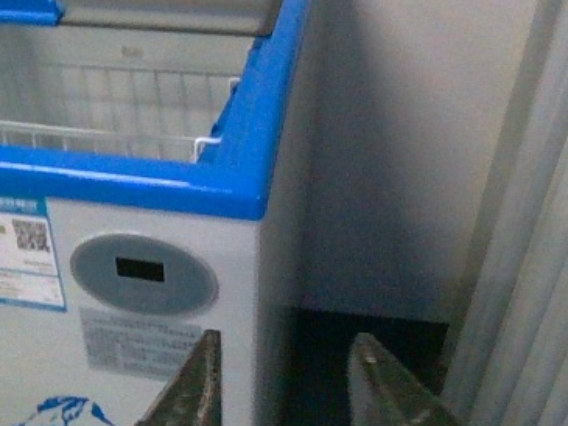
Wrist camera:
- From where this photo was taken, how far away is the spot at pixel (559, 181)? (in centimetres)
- 74.2 centimetres
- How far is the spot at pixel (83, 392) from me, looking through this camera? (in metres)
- 0.559 metres
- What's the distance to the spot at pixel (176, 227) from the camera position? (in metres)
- 0.437 metres
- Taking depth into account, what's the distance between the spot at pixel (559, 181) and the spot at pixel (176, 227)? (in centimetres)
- 50.1 centimetres
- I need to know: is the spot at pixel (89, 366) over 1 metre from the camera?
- no
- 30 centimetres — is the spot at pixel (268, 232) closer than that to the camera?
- no
